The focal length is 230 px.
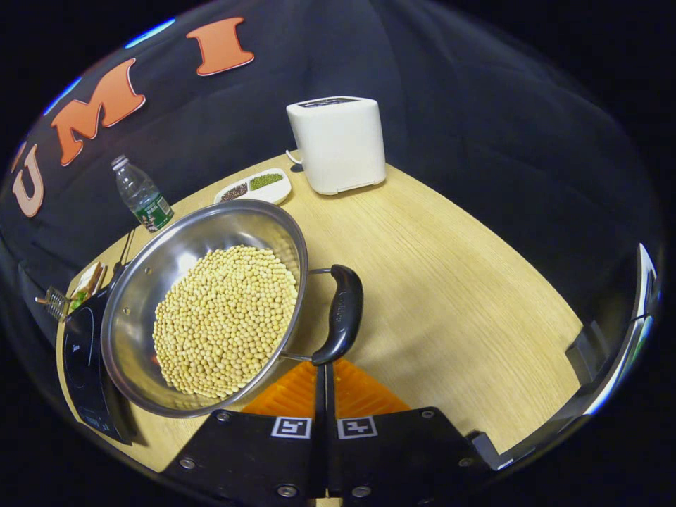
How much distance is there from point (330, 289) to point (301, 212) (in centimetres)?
15.9

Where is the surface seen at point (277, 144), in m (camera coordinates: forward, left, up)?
(0.591, 0.176, 0.378)

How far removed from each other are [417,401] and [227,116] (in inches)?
29.15

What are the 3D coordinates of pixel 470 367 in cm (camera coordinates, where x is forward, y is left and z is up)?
(14.0, -11.2, -10.4)

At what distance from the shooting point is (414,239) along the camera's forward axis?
0.25 metres

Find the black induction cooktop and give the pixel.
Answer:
(79, 358)

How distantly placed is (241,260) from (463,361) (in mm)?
264

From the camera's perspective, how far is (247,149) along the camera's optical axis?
558 mm

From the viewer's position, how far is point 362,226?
282mm

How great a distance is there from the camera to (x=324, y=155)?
277 millimetres

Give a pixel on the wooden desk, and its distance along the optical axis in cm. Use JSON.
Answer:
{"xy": [456, 296], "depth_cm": 19.0}

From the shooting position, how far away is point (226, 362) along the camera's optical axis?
6.59 inches

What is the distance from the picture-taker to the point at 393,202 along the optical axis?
0.31 m

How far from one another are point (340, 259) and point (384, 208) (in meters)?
0.11

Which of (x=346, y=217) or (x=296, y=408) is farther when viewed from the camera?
(x=346, y=217)

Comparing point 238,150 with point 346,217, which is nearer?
point 346,217

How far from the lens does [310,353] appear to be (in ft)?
0.58

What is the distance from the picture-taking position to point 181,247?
0.26 metres

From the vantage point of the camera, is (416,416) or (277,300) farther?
(277,300)
